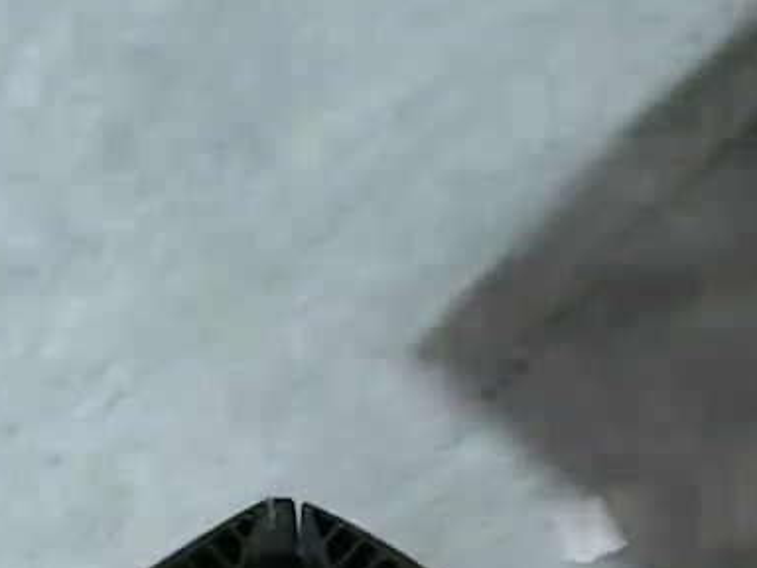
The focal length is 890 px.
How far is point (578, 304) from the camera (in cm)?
21.3
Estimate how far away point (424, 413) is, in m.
0.23
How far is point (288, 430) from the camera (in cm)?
23.3
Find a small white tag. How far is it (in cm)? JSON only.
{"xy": [586, 535], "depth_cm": 23.7}
